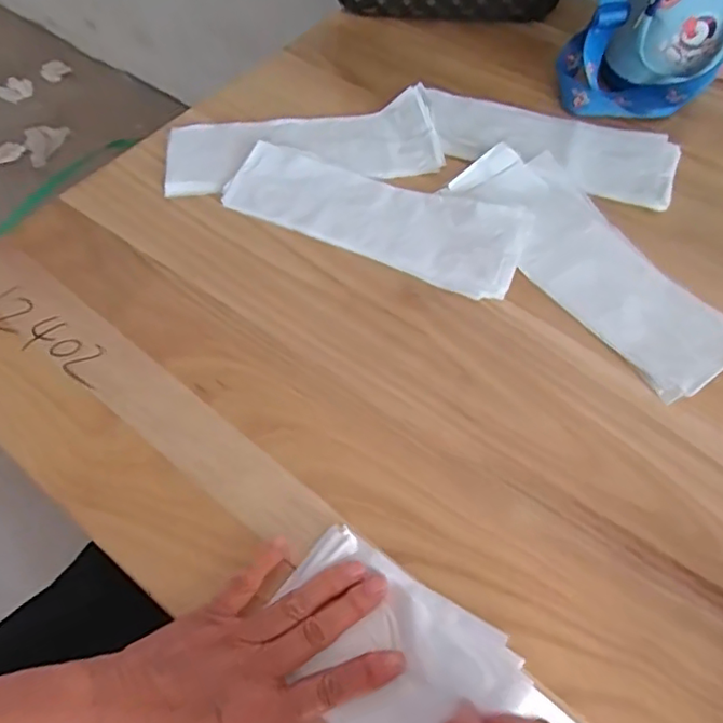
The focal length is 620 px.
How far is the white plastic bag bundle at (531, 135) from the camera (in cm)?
57.5
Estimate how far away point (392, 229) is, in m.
0.529
